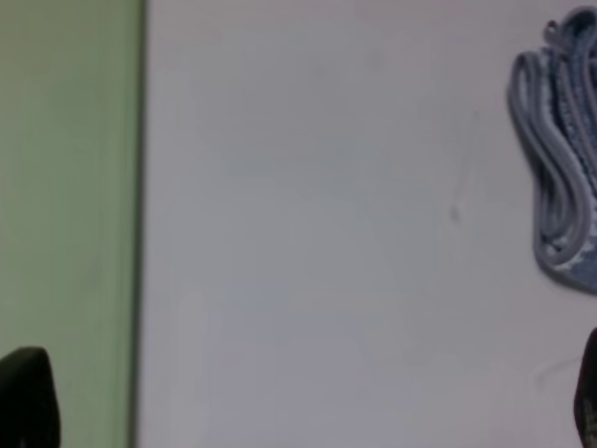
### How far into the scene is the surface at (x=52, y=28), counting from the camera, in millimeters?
Approximately 355 millimeters.

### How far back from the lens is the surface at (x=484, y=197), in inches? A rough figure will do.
Its depth is about 16 inches.

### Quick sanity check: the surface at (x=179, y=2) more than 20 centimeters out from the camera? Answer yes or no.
Yes

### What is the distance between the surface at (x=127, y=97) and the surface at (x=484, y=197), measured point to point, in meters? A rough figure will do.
Approximately 0.22 meters.

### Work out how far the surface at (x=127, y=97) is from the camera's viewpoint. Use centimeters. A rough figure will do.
35 centimeters or so.

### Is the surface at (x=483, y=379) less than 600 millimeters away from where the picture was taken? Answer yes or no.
Yes

